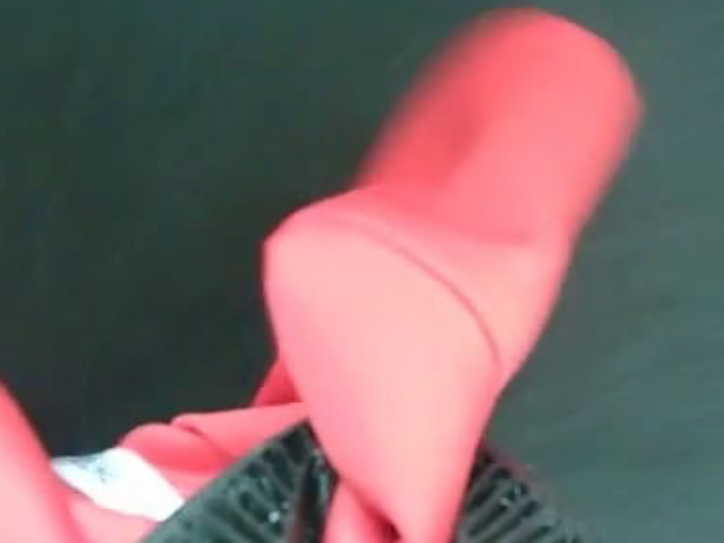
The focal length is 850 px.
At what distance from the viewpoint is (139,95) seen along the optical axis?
225mm

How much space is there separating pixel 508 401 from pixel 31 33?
15.2 centimetres

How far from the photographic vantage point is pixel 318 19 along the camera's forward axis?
0.218 m

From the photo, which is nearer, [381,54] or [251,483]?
[251,483]

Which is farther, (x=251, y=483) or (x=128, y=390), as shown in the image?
(x=128, y=390)

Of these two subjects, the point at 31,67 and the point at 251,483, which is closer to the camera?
the point at 251,483

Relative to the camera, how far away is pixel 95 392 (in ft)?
0.738

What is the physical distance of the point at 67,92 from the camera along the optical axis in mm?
228

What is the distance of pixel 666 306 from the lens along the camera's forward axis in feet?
0.677

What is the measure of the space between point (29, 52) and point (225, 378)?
0.315 feet

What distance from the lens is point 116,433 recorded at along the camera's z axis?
0.224 meters

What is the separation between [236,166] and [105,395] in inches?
2.65

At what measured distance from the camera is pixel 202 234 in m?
0.222

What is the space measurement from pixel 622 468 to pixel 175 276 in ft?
0.402

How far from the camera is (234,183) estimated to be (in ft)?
0.726

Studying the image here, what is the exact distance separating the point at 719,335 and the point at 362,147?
100mm

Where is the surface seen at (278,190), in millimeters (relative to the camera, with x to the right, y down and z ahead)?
(-21, -20, 220)

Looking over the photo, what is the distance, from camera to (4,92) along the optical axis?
0.230 meters

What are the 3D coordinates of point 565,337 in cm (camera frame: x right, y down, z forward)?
(5.1, 1.6, 21.0)

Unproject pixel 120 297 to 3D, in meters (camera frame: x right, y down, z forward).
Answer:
(-0.061, 0.007, 0.225)

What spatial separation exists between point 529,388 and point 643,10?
0.315 ft
